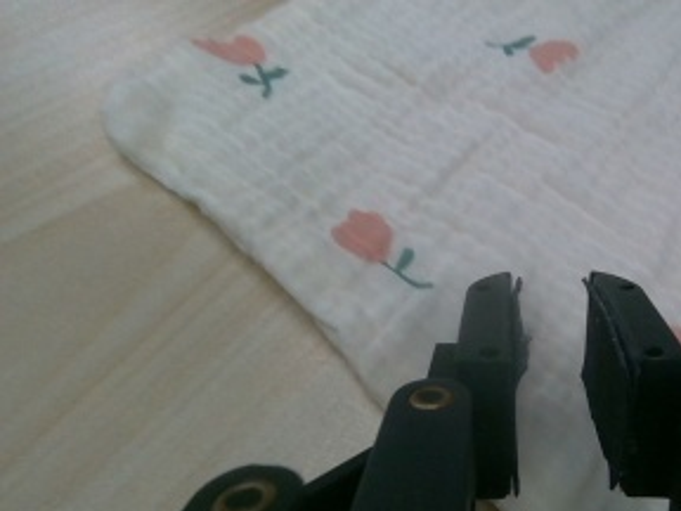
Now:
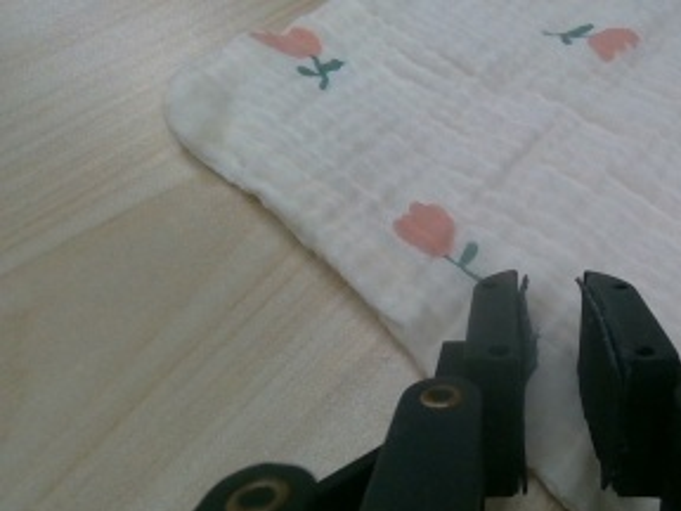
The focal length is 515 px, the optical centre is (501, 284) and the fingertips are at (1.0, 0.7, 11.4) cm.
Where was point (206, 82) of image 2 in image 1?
[146, 89]
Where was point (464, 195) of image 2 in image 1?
[402, 202]
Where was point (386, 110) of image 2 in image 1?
[328, 118]
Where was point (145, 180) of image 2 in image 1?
[81, 187]
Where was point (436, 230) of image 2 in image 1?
[373, 237]
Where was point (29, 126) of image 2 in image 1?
out of view
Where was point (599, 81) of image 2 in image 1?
[538, 92]
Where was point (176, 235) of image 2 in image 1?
[112, 241]
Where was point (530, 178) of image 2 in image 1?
[468, 186]
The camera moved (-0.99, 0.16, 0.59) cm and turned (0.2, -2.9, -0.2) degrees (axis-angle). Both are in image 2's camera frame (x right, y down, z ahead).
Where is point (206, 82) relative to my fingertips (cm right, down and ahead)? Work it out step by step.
In image 1: (146, 89)
Lens distortion: small
Without the rotation = (146, 89) rotated by (-0.2, 2.9, 0.2) degrees = (184, 96)
Disparity in x = 184 - 206 = -22 px
Pixels from centre = 184 - 501 = -317 px
Depth = (focal length · move right - pixels from centre · move ahead) / disparity = (515 · (-0.99) - (-317) · 0.59) / (-22) = (-509.85 - (-187.03)) / (-22) = -322.82 / (-22) = 14.7 cm
Right of the camera = (x - centre x) · depth / focal length = (206 - 501) · 14.7 / 515 = -8.4 cm
Down from the camera = (y - centre y) · depth / focal length = (82 - 284) · 14.7 / 515 = -5.8 cm
From the fingertips = (right, down, depth) - fingertips = (-8.4, -5.8, 14.7) - (1.0, 0.7, 11.4) = (-9.4, -6.5, 3.3) cm
Would the fingertips close on that exact spot? no
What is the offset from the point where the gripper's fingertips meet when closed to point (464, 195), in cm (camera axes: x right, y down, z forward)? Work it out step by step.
In image 1: (402, 202)
Lens distortion: small
Without the rotation = (402, 202) rotated by (-0.2, 2.9, 0.2) degrees = (429, 204)
Disparity in x = 429 - 464 = -35 px
Pixels from centre = 429 - 501 = -72 px
Depth = (focal length · move right - pixels from centre · move ahead) / disparity = (515 · (-0.99) - (-72) · 0.59) / (-35) = (-509.85 - (-42.48)) / (-35) = -467.37 / (-35) = 13.4 cm
Right of the camera = (x - centre x) · depth / focal length = (464 - 501) · 13.4 / 515 = -1.0 cm
Down from the camera = (y - centre y) · depth / focal length = (195 - 284) · 13.4 / 515 = -2.3 cm
From the fingertips = (right, down, depth) - fingertips = (-1.0, -2.3, 13.4) - (1.0, 0.7, 11.4) = (-2.0, -3.0, 2.0) cm
Would the fingertips close on that exact spot? no
